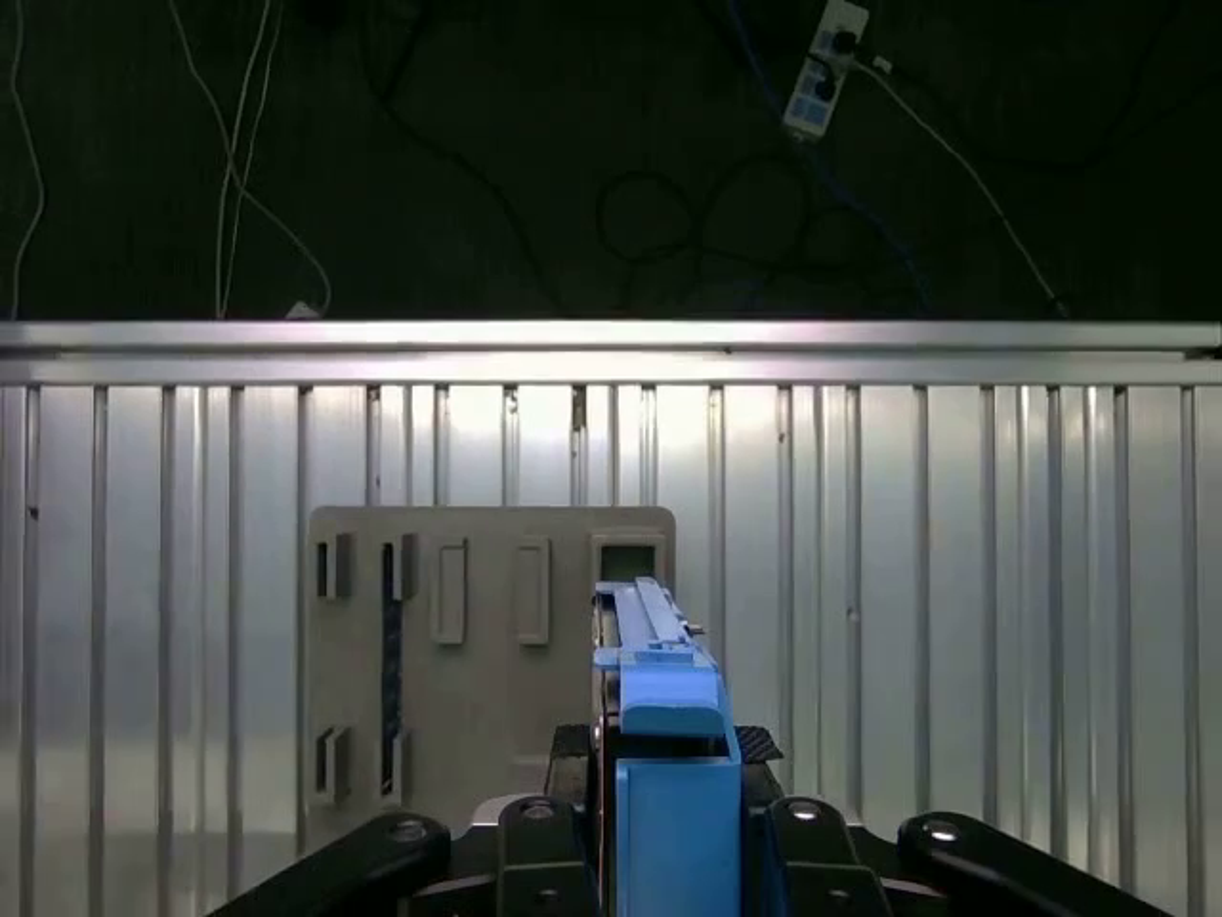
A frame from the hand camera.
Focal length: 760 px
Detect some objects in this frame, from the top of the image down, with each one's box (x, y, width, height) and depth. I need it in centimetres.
- white power strip: [783, 0, 86, 139]; 127.6 cm
- black cable: [359, 0, 206, 313]; 128.4 cm

